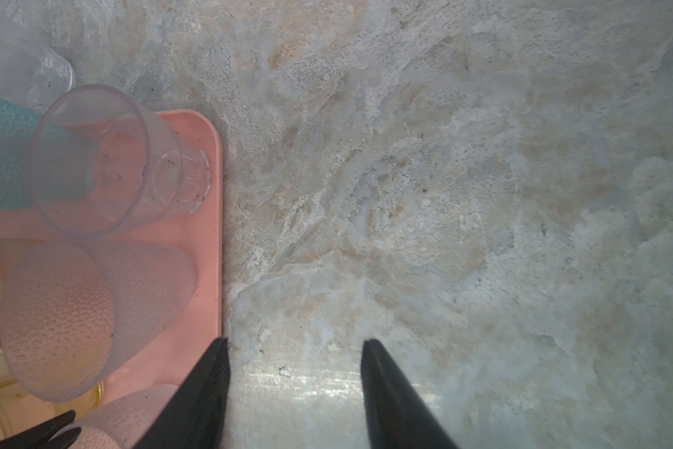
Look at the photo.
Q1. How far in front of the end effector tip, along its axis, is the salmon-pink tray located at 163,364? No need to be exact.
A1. about 10cm

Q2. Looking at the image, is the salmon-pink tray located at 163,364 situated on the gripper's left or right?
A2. left

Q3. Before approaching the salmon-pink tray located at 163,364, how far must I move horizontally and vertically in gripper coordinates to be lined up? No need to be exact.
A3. 11cm to the left, 15cm down

